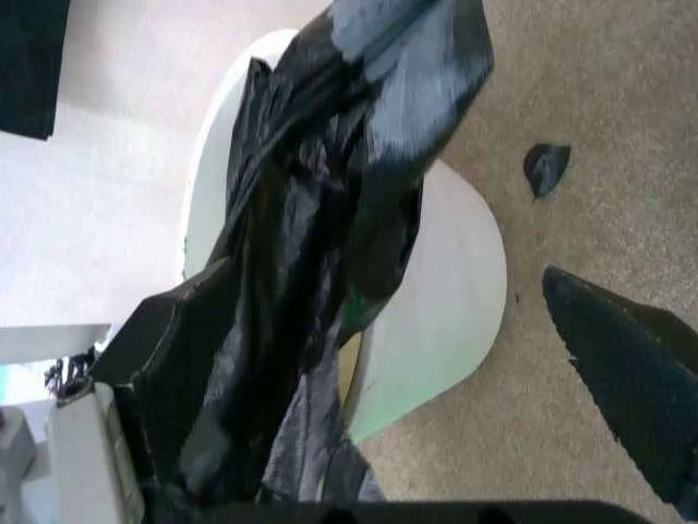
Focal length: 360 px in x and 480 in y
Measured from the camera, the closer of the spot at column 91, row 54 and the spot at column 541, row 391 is the spot at column 541, row 391.
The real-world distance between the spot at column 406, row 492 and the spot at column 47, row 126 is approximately 575 mm.
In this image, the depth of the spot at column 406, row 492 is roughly 470 mm.
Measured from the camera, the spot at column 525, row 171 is 384 mm away.
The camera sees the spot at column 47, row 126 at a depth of 434 mm.
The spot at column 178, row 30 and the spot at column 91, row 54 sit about 110 mm from each other.
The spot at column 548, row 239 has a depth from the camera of 368 mm.
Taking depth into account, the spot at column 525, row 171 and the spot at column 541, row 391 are 176 mm apart.
